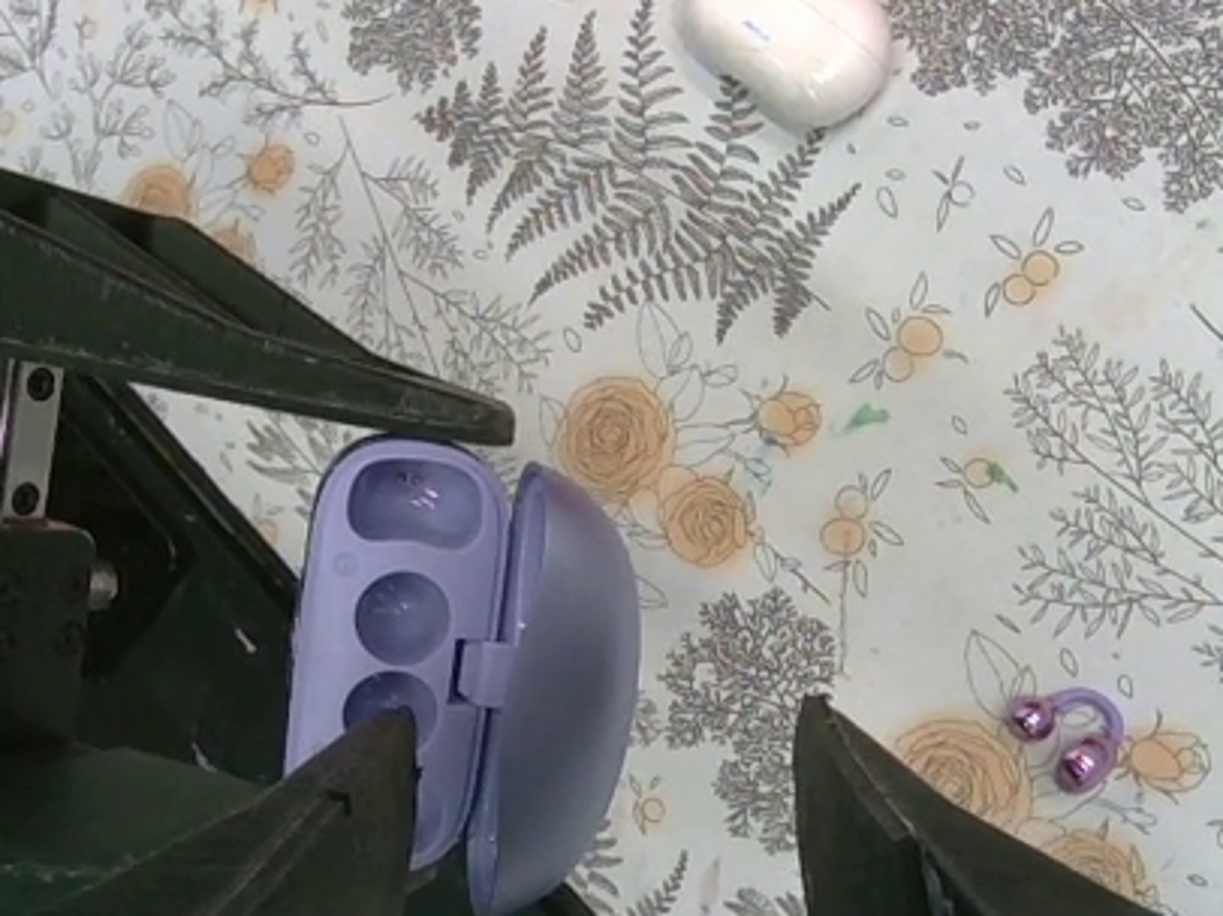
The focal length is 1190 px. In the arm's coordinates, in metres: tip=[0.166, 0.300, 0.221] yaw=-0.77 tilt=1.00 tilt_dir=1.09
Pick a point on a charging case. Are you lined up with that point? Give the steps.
Charging case: pixel (483, 616)
Going straight down, the gripper lands at: (905, 694)
Gap right in the image ≈ -0.021 m
Gap up in the image ≈ 0.016 m
Image right, in the arm's axes = (cos(yaw), sin(yaw)) = (cos(-0.77), sin(-0.77)) = (0.718, -0.696)
Image up, in the arm's axes = (-sin(yaw), cos(yaw)) = (0.696, 0.718)
Move = gap right × image right + gap up × image up = -0.021 × (0.718, -0.696) + 0.016 × (0.696, 0.718) = (-0.004, 0.026) m
Target = tip + move = (0.166, 0.300) + (-0.004, 0.026) = (0.162, 0.326) m
Distance to move = √((-0.004)² + 0.026²) = 0.026 m
Lined up (within 0.02 m)? 0.026 ≥ 0.02, so no
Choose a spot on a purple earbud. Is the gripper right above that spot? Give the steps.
Purple earbud: pixel (1085, 763)
Going straight down, the gripper lands at: (905, 694)
Gap right in the image ≈ 0.048 m
Gap up in the image ≈ -0.016 m
Image right, in the arm's axes = (cos(yaw), sin(yaw)) = (cos(-0.77), sin(-0.77)) = (0.718, -0.696)
Image up, in the arm's axes = (-sin(yaw), cos(yaw)) = (0.696, 0.718)
Move = gap right × image right + gap up × image up = 0.048 × (0.718, -0.696) + (-0.016) × (0.696, 0.718) = (0.023, -0.045) m
Target = tip + move = (0.166, 0.300) + (0.023, -0.045) = (0.189, 0.255) m
Distance to move = √(0.023² + (-0.045)²) = 0.051 m
Lined up (within 0.02 m)? 0.051 ≥ 0.02, so no
